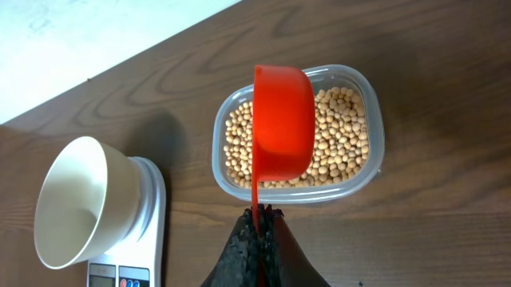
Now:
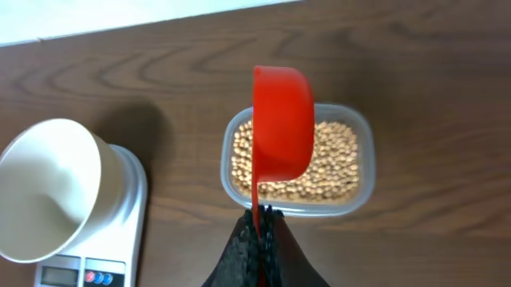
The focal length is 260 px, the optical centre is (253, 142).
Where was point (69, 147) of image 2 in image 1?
[97, 163]
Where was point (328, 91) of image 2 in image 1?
[335, 59]
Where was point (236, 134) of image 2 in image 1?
[227, 122]
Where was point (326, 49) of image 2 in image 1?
[328, 14]
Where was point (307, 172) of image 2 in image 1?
hidden
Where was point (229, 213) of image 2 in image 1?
[242, 211]
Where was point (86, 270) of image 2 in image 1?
[120, 278]
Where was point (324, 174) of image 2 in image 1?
[327, 150]
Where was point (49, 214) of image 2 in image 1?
[88, 226]
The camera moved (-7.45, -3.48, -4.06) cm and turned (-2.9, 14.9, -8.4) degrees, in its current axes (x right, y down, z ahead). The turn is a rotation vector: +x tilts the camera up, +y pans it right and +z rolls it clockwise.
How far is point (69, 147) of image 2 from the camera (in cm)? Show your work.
Match in image 1: (97, 163)
Lens distortion: small
With the camera's turn undone = (97, 163) rotated by (2.9, -14.9, 8.4) degrees = (-15, 119)
Shift in x = -15 - 69 = -84 px
Pixels from centre = -15 - 253 = -268 px
Depth = (focal length × move right - pixels from centre × move ahead) / shift = (260 × (-7.45) - (-268) × (-4.06)) / (-84) = (-1937 - 1088.08) / (-84) = -3025.08 / (-84) = 36.0 cm
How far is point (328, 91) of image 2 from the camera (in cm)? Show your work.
Match in image 1: (335, 59)
Lens distortion: small
With the camera's turn undone = (335, 59) rotated by (2.9, -14.9, 8.4) degrees = (277, 57)
Shift in x = 277 - 328 = -51 px
Pixels from centre = 277 - 253 = 24 px
Depth = (focal length × move right - pixels from centre × move ahead) / shift = (260 × (-7.45) - 24 × (-4.06)) / (-51) = (-1937 - (-97.44)) / (-51) = -1839.56 / (-51) = 36.1 cm
